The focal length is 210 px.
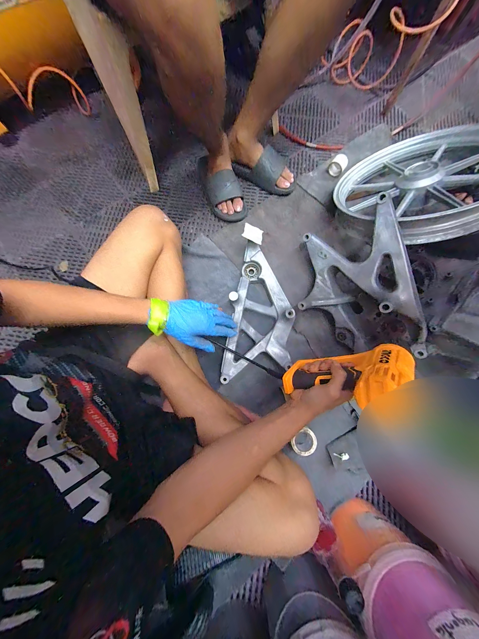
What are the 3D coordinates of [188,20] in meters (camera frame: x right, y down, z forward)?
(-0.091, -0.539, 0.377)

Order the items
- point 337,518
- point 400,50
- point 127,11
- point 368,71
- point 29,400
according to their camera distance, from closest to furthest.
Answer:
point 29,400
point 127,11
point 337,518
point 400,50
point 368,71

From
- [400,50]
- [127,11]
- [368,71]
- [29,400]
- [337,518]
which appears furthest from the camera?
[368,71]

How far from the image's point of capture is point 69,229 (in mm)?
644

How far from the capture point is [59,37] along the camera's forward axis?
60.1 centimetres

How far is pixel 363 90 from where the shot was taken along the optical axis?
0.754 metres

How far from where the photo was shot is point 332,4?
1.205ft

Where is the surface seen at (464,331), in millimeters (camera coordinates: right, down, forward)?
(436, 23, 405)

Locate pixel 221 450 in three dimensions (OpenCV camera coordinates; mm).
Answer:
(-30, 221, 353)

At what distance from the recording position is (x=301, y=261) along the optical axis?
619 millimetres

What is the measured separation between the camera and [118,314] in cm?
37.2

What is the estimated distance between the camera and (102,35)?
0.417 meters

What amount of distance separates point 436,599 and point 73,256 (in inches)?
39.78

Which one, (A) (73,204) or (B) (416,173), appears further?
(A) (73,204)

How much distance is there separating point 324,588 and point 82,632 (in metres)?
0.408

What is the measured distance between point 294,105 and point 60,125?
83.5 cm

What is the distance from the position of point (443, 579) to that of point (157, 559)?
410 millimetres

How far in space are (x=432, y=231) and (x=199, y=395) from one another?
0.606m

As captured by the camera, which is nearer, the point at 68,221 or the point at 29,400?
the point at 29,400

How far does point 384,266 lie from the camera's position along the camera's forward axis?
1.854ft

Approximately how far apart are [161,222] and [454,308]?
0.648 metres

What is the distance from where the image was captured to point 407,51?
64.4 centimetres

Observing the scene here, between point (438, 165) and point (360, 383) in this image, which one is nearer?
point (360, 383)
